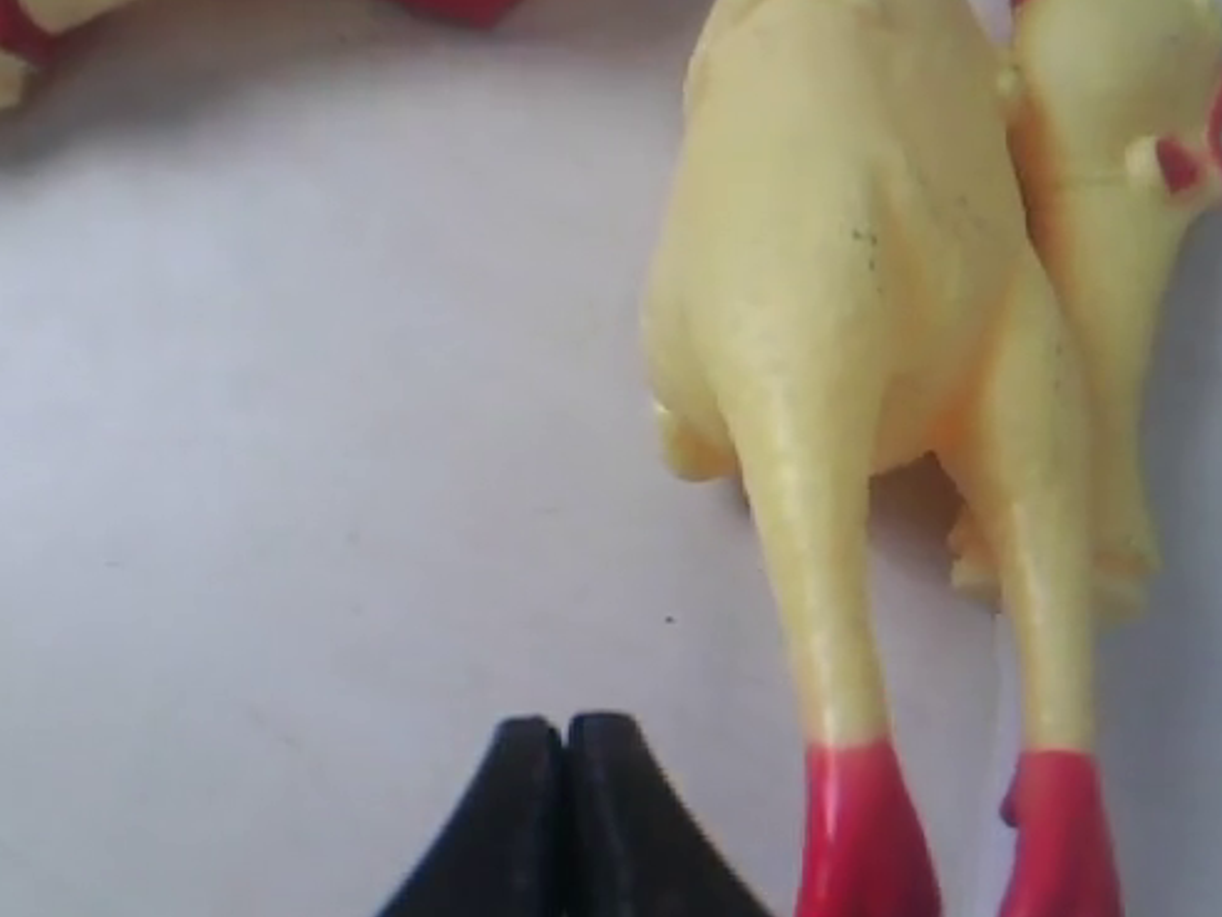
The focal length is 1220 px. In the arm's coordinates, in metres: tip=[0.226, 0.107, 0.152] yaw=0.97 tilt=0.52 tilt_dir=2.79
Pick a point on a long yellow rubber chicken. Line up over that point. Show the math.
Long yellow rubber chicken: pixel (858, 319)
Going straight down, the gripper lands at: (645, 722)
Error right in the picture ≈ 0.040 m
Error up in the picture ≈ 0.072 m
Picture right, in the arm's axes = (cos(yaw), sin(yaw)) = (cos(0.97), sin(0.97)) = (0.565, 0.825)
Picture up, in the arm's axes = (-sin(yaw), cos(yaw)) = (-0.825, 0.565)
Move = error right × picture right + error up × picture up = 0.040 × (0.565, 0.825) + 0.072 × (-0.825, 0.565) = (-0.037, 0.074) m
New position = tip + move = (0.226, 0.107) + (-0.037, 0.074) = (0.189, 0.181) m
Distance to move = √((-0.037)² + 0.074²) = 0.083 m
Already lined up (within 0.02 m)? 0.083 ≥ 0.02, so no
